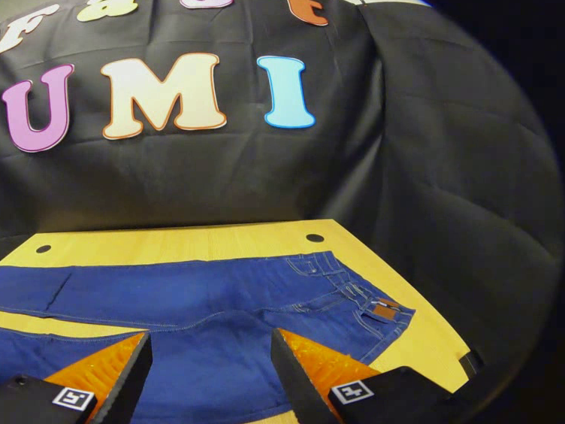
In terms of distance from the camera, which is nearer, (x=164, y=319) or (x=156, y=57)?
(x=164, y=319)

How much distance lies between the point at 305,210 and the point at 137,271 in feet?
1.731

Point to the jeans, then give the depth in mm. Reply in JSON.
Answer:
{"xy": [194, 309], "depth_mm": 335}

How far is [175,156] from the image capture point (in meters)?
0.570

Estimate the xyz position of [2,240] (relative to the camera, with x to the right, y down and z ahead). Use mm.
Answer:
(-920, 84, 385)

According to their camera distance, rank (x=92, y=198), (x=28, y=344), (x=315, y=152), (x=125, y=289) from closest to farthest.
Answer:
(x=28, y=344) < (x=125, y=289) < (x=92, y=198) < (x=315, y=152)

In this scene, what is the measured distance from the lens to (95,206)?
0.523m

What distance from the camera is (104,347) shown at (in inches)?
8.46

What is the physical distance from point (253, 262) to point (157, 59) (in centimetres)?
64.4

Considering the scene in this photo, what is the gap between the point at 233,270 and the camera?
1.499 ft

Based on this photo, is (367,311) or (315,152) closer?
(367,311)

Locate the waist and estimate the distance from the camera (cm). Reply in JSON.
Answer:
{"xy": [365, 304], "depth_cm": 39.2}

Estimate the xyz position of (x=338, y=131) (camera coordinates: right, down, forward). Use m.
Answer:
(0.192, -0.283, 0.721)

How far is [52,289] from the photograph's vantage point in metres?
0.287

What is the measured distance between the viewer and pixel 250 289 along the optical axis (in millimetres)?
406

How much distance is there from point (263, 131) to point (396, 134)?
0.498 metres

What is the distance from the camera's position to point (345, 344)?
0.300m

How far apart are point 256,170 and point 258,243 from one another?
9.07 inches

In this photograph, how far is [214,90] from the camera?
550 mm
